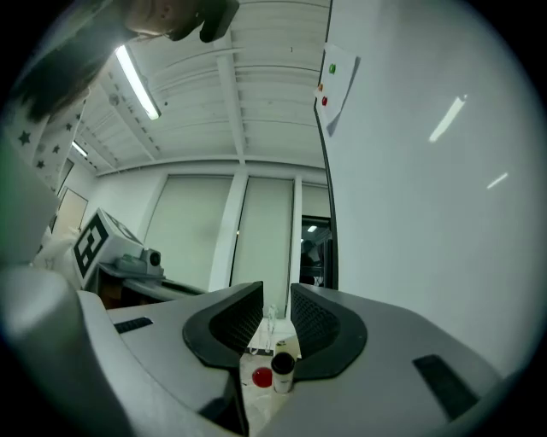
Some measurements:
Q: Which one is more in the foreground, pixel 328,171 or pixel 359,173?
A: pixel 359,173
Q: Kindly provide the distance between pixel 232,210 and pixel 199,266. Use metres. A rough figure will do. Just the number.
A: 1.0
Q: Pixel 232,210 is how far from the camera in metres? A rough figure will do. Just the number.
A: 1.8
